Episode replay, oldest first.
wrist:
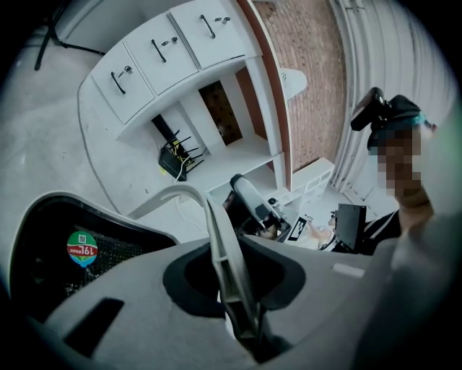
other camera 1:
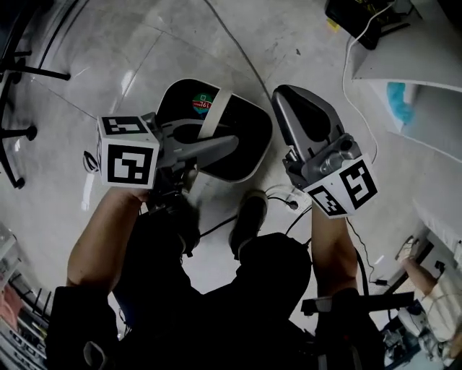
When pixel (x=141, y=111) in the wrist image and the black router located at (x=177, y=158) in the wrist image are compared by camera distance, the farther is the black router located at (x=177, y=158) in the wrist image.
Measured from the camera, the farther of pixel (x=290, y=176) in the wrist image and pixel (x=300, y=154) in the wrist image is pixel (x=300, y=154) in the wrist image.
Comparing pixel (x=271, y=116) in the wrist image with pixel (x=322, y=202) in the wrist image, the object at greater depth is pixel (x=322, y=202) in the wrist image.
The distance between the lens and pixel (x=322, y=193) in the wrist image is 193 cm.
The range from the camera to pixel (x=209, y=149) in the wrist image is 91 cm.
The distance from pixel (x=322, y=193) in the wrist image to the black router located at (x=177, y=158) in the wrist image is 266 cm.
